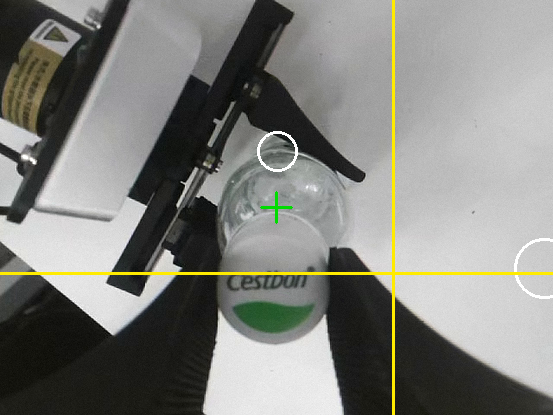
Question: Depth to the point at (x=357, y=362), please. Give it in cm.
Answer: Approx. 9 centimetres

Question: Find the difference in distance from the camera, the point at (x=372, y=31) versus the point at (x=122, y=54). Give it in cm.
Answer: Approx. 15 centimetres

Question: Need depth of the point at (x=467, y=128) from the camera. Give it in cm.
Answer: Approx. 26 centimetres

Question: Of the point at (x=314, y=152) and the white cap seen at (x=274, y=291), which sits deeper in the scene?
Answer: The point at (x=314, y=152)

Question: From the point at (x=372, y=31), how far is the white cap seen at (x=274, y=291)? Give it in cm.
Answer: Approx. 20 centimetres

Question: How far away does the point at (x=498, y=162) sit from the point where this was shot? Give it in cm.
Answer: Approx. 27 centimetres

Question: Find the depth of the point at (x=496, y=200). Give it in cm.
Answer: Approx. 27 centimetres

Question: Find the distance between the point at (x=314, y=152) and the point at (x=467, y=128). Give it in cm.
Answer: Approx. 12 centimetres

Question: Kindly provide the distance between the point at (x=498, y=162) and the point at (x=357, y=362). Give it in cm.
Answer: Approx. 22 centimetres

